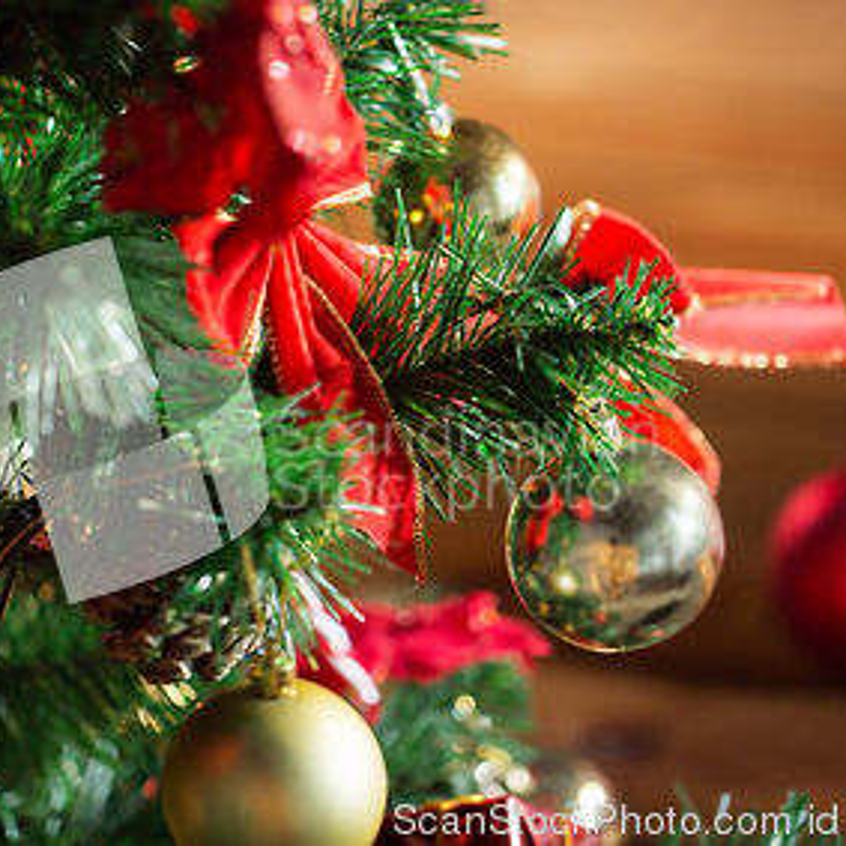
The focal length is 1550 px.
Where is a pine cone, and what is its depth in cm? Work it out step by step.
Pixel: (168, 638)
Endpoints: (85, 611), (243, 662)
Apparent size = sqrt((243 - 85)^2 + (662 - 611)^2) = 166 px
Actual size: about 3.9 cm
Distance = focal length * actual size / apparent size = 1550 * 3.9 / 166 = 36.4 cm
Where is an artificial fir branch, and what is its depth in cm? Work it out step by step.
Pixel: (509, 357)
Endpoints: (354, 327), (674, 387)
Apparent size = sqrt((674 - 354)^2 + (387 - 327)^2) = 326 px
Actual size: about 8.4 cm
Distance = focal length * actual size / apparent size = 1550 * 8.4 / 326 = 39.9 cm
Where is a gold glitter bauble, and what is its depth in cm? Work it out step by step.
Pixel: (617, 551)
Endpoints: (518, 593), (718, 512)
Apparent size = sqrt((718 - 518)^2 + (593 - 512)^2) = 216 px
Actual size: about 6.3 cm
Distance = focal length * actual size / apparent size = 1550 * 6.3 / 216 = 45.2 cm
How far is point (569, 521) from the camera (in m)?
0.458
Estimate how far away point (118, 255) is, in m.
0.323
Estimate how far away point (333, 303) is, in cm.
40.9
